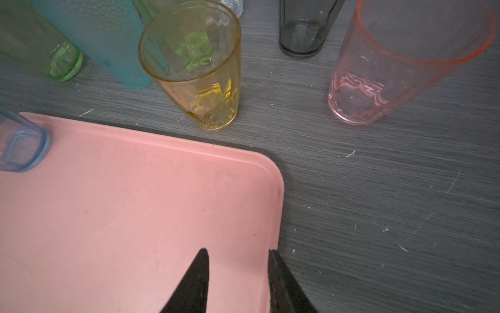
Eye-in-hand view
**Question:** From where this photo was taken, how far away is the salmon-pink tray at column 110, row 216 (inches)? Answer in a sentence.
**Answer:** The salmon-pink tray at column 110, row 216 lies at roughly 7.5 inches from the camera.

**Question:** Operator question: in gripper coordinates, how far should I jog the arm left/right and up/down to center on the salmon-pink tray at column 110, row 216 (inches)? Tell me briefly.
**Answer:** You'd move 5.5 inches to the left and 2.0 inches down.

